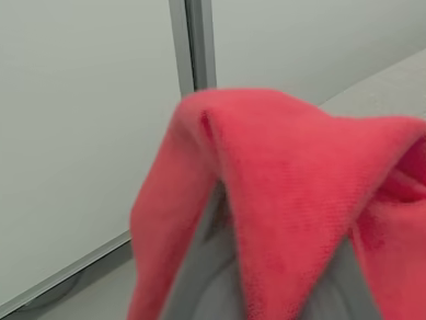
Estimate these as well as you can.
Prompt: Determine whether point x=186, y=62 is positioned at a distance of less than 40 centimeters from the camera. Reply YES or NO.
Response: NO

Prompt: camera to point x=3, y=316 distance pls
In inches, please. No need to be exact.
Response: about 34 inches

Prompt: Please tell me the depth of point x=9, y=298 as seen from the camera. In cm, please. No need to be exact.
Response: about 79 centimeters

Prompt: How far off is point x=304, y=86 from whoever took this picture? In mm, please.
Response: about 1015 millimeters

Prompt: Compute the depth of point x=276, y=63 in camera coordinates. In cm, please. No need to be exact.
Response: about 94 centimeters

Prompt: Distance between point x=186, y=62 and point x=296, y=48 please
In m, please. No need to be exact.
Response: about 0.24 meters

